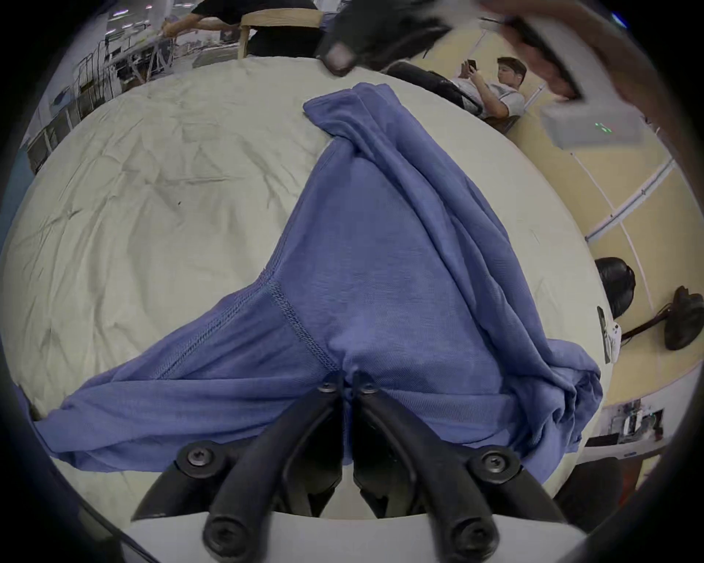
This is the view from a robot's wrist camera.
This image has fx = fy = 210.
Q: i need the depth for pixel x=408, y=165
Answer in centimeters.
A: 14.2 centimeters
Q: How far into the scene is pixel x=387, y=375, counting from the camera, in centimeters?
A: 9.7 centimeters
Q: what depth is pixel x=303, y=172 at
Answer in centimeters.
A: 13.7 centimeters
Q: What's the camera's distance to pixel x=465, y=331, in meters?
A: 0.117 meters
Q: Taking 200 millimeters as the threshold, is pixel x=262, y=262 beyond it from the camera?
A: No
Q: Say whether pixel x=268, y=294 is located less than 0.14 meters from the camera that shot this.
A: Yes
